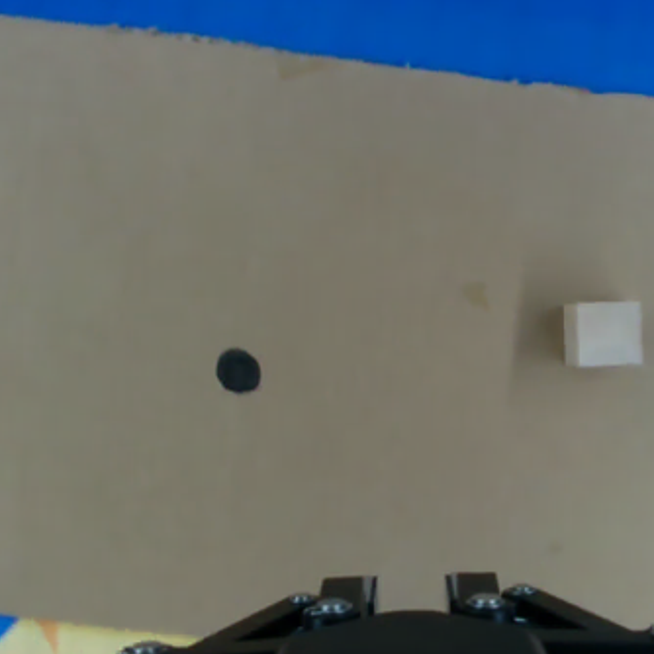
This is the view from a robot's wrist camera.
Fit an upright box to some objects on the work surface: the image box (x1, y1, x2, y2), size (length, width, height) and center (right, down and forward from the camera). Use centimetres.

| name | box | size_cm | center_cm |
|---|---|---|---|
| white wooden block | [564, 302, 642, 368] | [3.6, 2.8, 3.3] | [13.0, 0.4, 41.3] |

